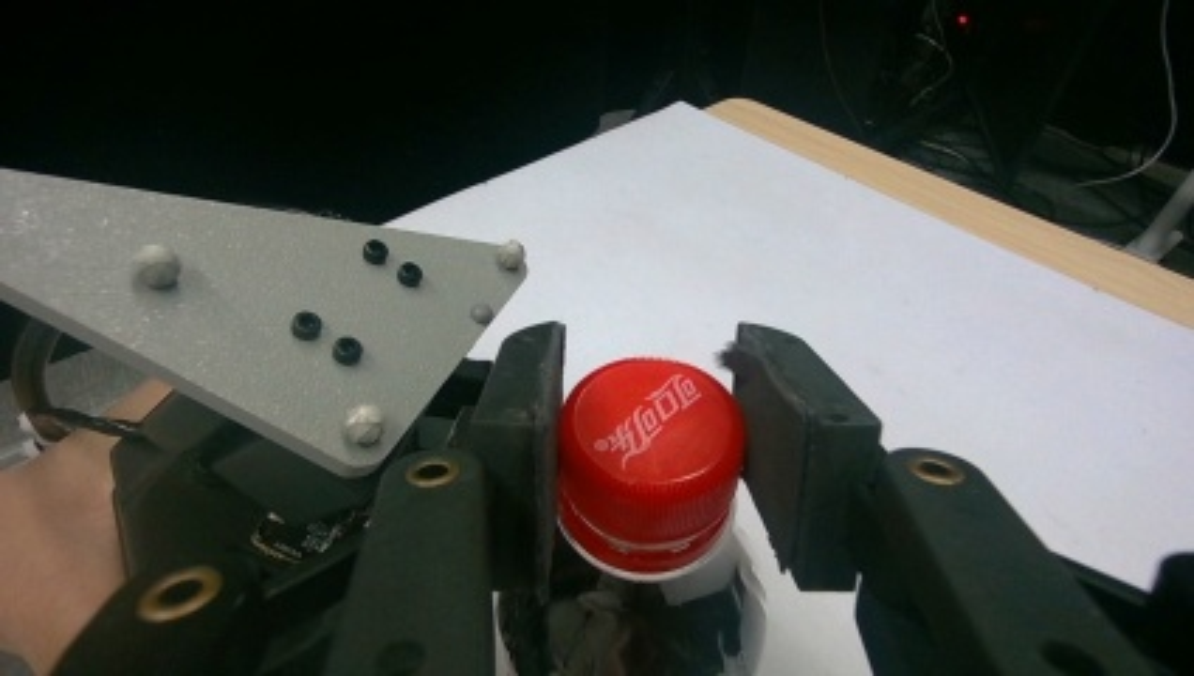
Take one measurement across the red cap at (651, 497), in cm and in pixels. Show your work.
True span ~ 3.4 cm
Opposite edges: (651, 359), (651, 573)
Apparent span = 573 - 359 = 214 px
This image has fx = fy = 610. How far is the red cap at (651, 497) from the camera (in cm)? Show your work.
Distance = focal length * true span / apparent span = 610 * 3.4 / 214 = 9.7 cm
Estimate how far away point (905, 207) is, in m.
0.484
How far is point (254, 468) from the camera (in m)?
0.114
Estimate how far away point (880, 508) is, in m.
0.069
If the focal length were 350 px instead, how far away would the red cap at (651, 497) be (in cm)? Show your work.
Distance = focal length * true span / apparent span = 350 * 3.4 / 214 = 5.6 cm
